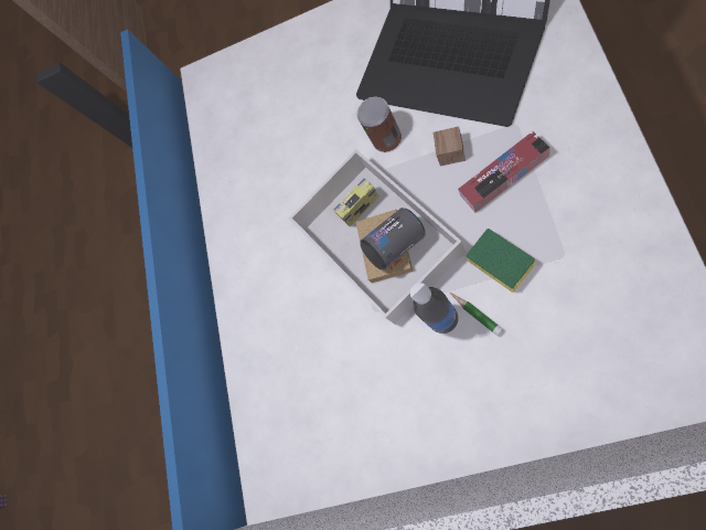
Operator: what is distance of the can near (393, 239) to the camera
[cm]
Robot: around 103 cm
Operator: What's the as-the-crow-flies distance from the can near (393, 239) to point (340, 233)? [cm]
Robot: around 18 cm
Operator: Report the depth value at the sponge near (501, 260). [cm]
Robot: around 103 cm
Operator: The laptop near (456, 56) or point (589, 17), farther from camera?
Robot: point (589, 17)
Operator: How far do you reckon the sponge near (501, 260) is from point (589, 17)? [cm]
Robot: around 133 cm
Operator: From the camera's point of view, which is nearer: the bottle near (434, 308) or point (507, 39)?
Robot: the bottle near (434, 308)
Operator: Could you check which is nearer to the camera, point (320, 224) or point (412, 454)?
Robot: point (412, 454)
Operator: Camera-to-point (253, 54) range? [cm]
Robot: around 140 cm
